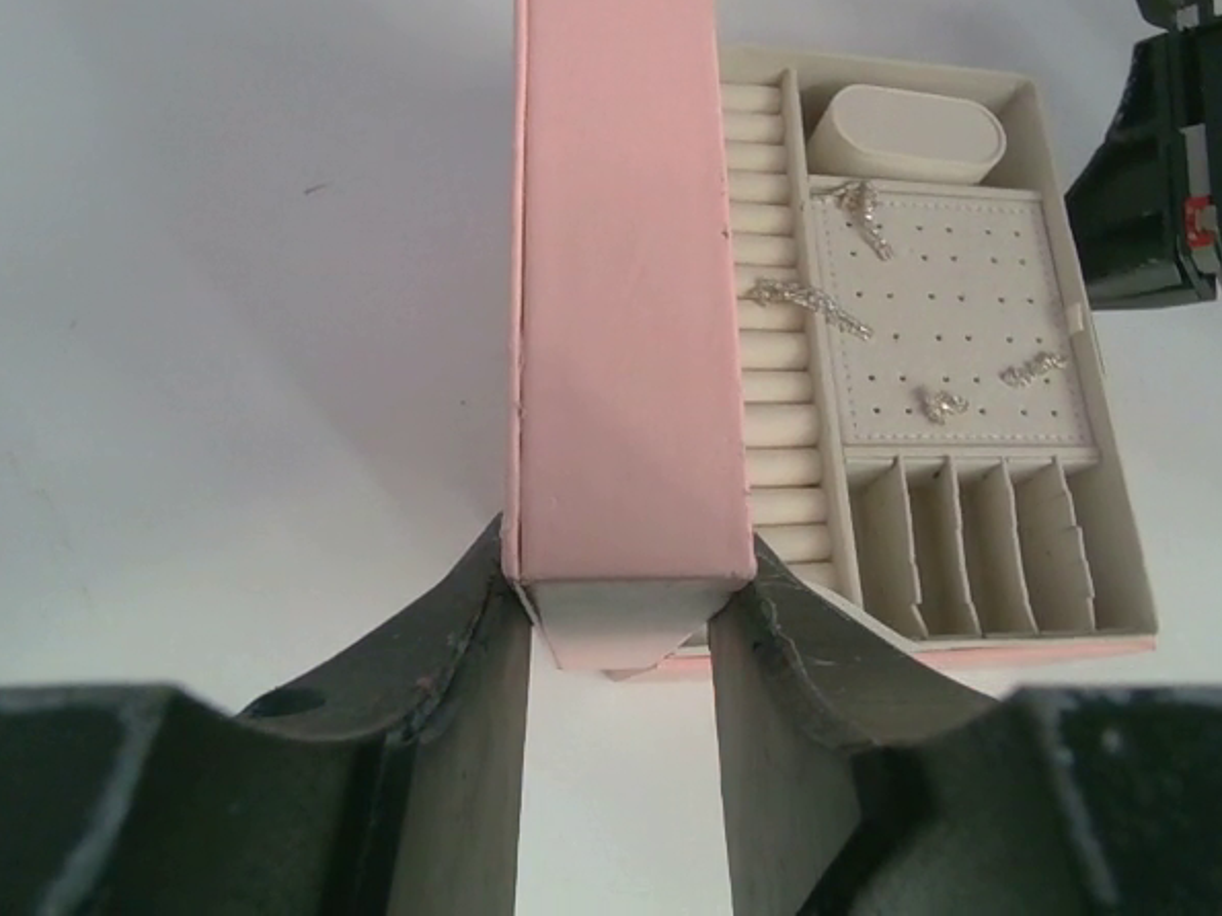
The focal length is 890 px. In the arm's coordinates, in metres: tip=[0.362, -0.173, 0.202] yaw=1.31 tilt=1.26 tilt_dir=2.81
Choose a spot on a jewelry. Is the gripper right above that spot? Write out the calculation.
Jewelry: pixel (1019, 376)
Where the gripper would land: (626, 531)
Error right in the image ~ 0.162 m
Error up in the image ~ 0.091 m
Image right, in the arm's axes = (cos(yaw), sin(yaw)) = (cos(1.31), sin(1.31)) = (0.258, 0.966)
Image up, in the arm's axes = (-sin(yaw), cos(yaw)) = (-0.966, 0.258)
Move = error right * image right + error up * image up = 0.162 * (0.258, 0.966) + 0.091 * (-0.966, 0.258) = (-0.046, 0.180) m
New position = tip + move = (0.362, -0.173) + (-0.046, 0.180) = (0.316, 0.007) m
Distance to move = sqrt((-0.046)**2 + 0.180**2) = 0.186 m
Lined up (within 0.02 m)? 0.186 >= 0.02, so no
